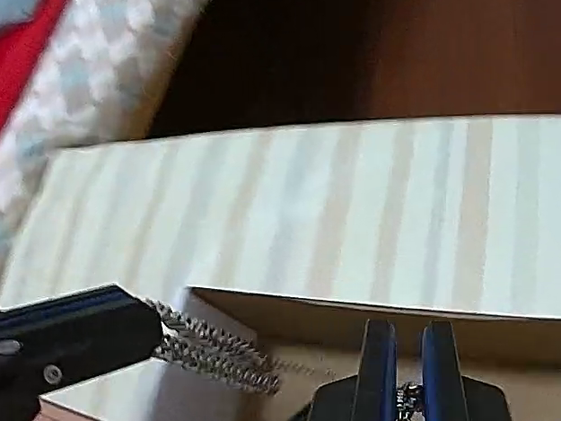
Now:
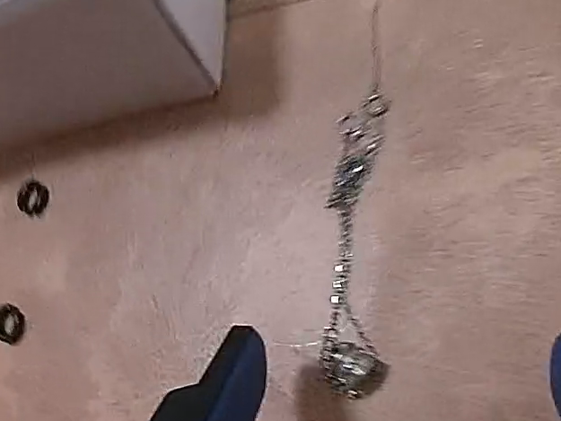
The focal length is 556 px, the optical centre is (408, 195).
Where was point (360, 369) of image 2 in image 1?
out of view
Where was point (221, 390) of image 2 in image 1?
on the gripper
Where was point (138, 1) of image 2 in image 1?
out of view
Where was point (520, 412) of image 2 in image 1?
out of view
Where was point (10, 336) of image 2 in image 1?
out of view
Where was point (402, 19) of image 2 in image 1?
out of view
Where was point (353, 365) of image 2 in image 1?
out of view
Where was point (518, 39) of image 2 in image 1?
out of view
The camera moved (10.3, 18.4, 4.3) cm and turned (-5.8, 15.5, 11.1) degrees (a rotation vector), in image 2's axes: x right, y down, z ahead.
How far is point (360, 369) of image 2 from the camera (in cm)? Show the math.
In image 1: out of view, so can't triangulate
Depth ≈ 14.1 cm
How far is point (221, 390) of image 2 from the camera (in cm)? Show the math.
In image 1: it moves with the camera, so can't triangulate
Depth ≈ 8.9 cm
